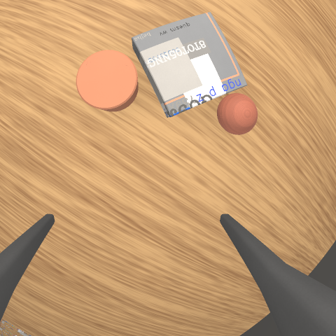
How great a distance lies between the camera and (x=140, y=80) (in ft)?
0.586

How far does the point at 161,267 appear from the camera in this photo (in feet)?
0.764

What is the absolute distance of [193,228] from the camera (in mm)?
224

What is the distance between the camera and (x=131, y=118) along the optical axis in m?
0.186

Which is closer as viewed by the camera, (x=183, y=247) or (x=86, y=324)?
(x=183, y=247)

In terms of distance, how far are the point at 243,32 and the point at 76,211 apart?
0.278 metres

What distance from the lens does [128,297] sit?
0.241 m

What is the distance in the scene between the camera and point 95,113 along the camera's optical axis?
18.0 centimetres

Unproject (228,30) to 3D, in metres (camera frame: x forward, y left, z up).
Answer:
(0.176, -0.071, 0.148)

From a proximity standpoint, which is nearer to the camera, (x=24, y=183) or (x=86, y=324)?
(x=24, y=183)

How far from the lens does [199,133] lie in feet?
0.651

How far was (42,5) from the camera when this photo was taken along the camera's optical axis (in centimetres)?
13.9

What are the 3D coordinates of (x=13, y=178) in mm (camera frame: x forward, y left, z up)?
(181, 177, -12)

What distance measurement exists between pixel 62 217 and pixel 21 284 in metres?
0.171

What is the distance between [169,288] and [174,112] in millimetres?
229

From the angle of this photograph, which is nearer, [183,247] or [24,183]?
[24,183]

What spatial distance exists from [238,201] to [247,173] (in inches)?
1.39

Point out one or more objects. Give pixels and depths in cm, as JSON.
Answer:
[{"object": "cylinder", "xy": [107, 80], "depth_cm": 13.5}, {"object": "box", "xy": [188, 63], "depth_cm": 15.2}, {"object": "ball", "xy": [237, 113], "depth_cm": 16.0}]
